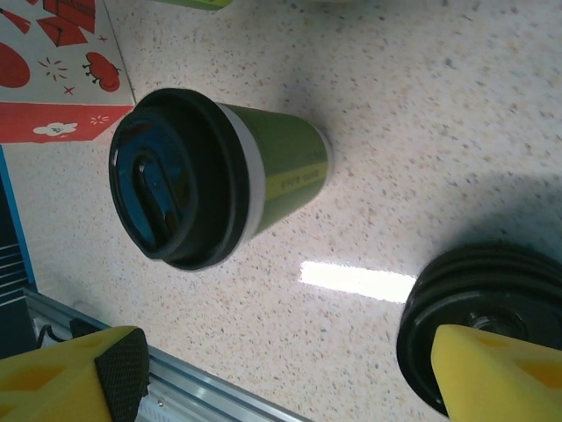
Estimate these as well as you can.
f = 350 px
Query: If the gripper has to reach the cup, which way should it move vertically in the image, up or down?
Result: Up
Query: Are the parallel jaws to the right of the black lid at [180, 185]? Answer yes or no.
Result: Yes
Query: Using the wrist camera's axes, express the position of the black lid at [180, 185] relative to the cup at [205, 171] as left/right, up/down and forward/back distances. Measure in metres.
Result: 0.013 m left, 0.005 m down, 0.008 m forward
